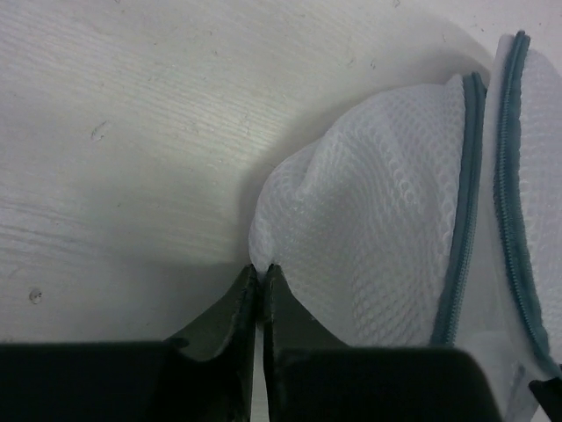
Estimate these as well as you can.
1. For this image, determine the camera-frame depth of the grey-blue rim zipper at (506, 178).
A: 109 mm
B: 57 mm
A
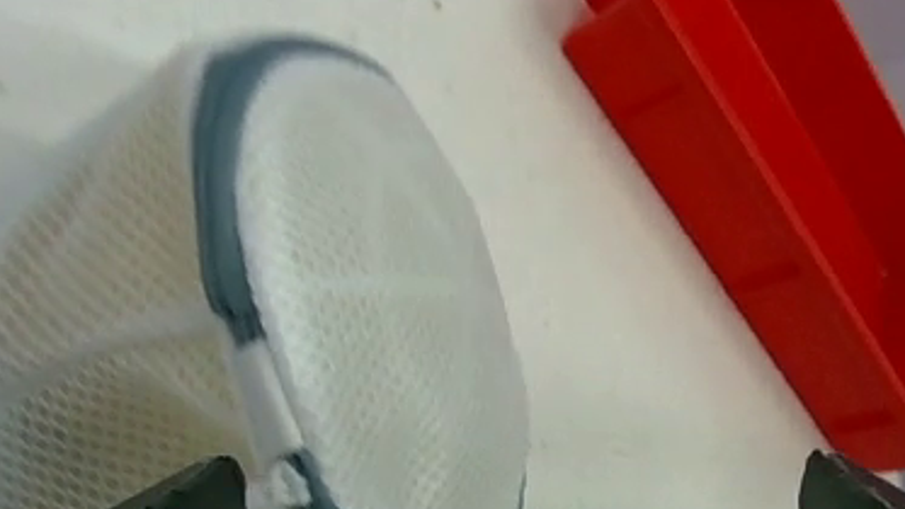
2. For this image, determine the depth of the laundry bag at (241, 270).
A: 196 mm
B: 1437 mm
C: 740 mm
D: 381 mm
A
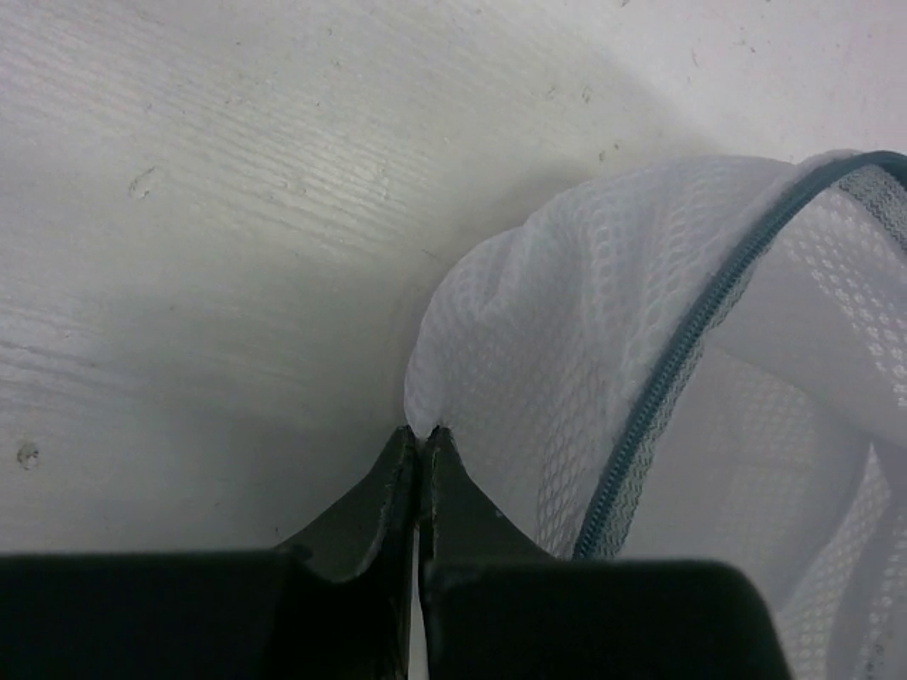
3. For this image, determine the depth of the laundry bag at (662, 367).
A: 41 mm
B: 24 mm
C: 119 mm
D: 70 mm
C
